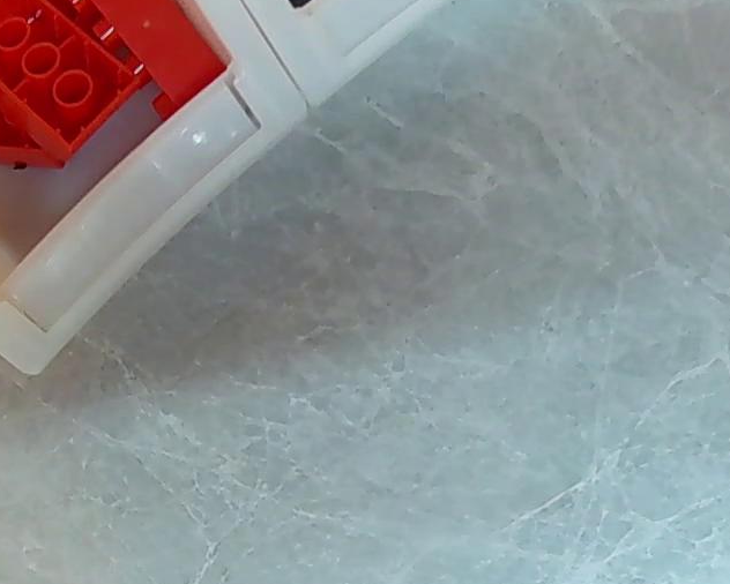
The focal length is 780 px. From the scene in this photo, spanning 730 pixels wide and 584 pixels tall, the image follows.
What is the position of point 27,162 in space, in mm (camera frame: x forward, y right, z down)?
(250, -121, -43)

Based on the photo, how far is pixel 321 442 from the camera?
0.245 m

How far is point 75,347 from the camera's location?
0.826ft

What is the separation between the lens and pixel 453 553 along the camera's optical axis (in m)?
0.238

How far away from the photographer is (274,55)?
214mm

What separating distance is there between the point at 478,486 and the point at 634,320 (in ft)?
0.247

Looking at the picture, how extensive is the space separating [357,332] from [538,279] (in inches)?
2.42

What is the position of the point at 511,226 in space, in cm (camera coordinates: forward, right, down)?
(25.2, 4.8, -2.1)

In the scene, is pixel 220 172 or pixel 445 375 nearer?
pixel 220 172

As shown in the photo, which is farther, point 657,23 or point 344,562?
point 657,23

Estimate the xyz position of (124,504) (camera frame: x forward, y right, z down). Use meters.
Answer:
(0.244, -0.083, 0.071)

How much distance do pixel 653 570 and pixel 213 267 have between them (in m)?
0.178

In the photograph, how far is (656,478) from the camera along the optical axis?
9.42 inches

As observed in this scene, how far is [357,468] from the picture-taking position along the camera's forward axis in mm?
243

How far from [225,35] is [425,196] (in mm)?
88

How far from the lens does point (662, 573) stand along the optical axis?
0.234m

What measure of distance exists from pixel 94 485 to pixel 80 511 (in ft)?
0.037

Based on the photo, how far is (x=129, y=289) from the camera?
254 mm

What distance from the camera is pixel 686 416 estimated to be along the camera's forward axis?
0.792 feet

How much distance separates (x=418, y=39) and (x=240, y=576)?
0.630ft
